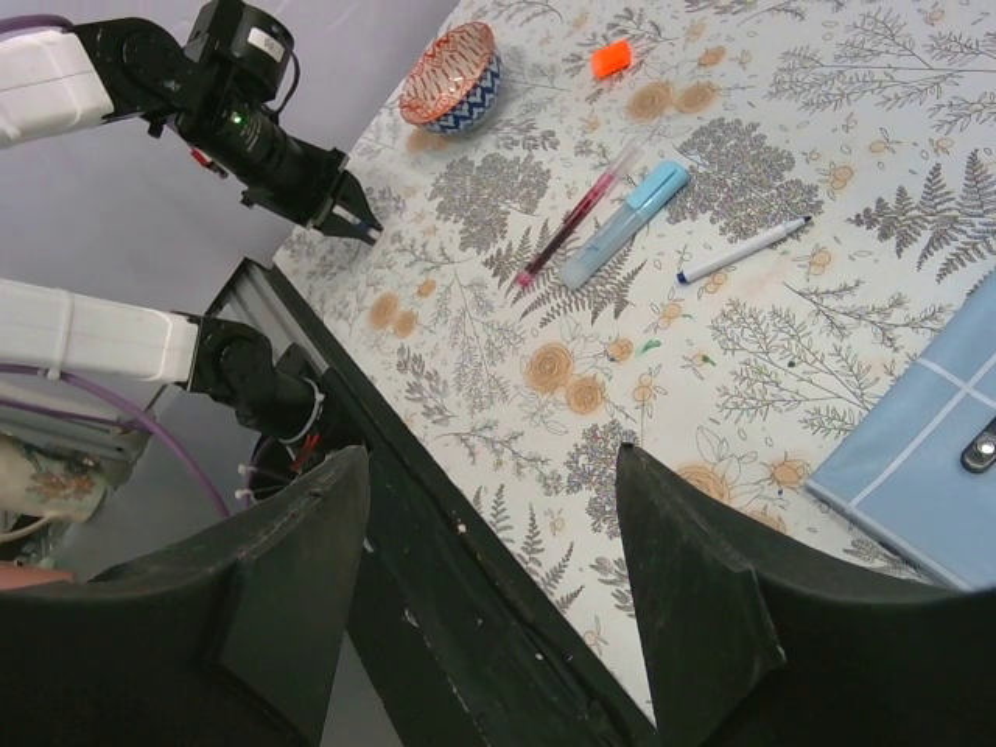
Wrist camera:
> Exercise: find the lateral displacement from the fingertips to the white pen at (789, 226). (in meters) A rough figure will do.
Right 0.18m.
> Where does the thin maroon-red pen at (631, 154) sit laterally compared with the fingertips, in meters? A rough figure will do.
Right 0.10m.
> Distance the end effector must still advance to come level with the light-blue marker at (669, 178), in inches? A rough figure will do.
12in.
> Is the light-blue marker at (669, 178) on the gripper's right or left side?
Right.
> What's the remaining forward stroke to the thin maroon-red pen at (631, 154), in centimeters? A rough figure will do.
36cm.
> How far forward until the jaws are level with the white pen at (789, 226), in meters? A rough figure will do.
0.24m.
